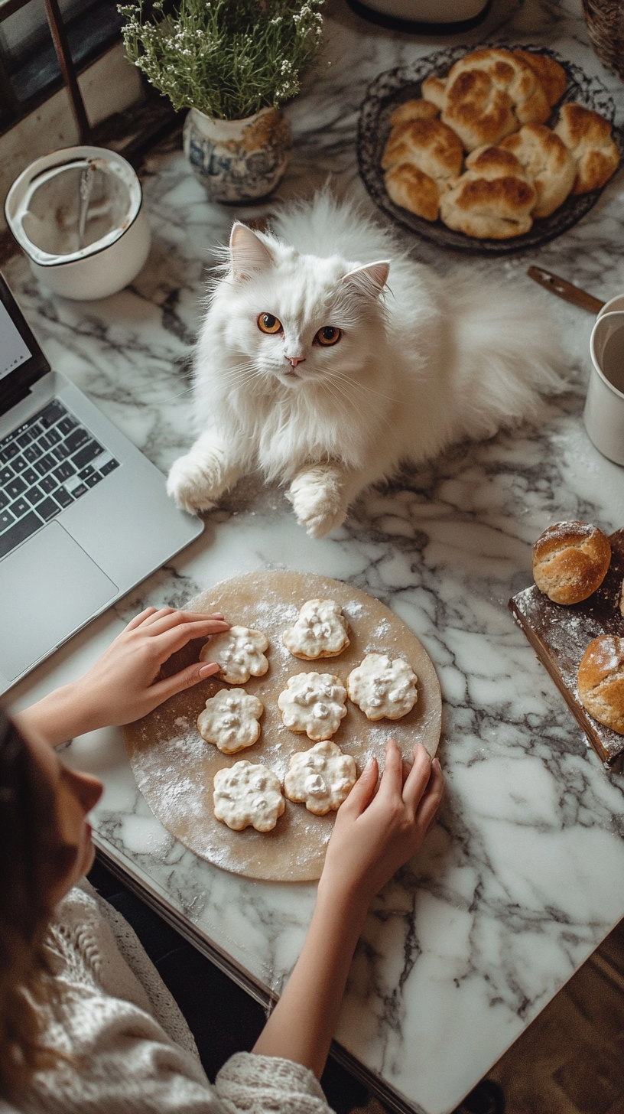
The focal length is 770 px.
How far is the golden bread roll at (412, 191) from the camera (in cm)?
111.3
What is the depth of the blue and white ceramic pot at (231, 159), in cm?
110.0
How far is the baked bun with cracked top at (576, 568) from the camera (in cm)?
90.7
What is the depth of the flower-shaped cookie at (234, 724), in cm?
88.0
